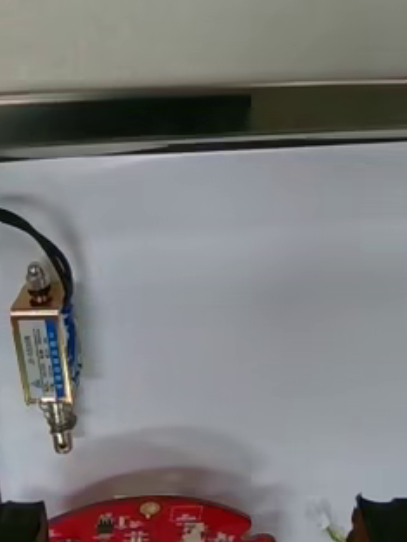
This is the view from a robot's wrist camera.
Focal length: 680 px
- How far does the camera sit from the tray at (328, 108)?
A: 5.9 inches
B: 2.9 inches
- A
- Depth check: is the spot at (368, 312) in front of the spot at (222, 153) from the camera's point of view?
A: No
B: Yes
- A
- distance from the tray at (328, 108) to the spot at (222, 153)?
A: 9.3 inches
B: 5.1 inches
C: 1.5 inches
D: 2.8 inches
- C
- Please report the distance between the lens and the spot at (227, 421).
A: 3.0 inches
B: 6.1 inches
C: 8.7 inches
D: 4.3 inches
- C
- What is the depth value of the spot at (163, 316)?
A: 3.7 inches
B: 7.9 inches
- B
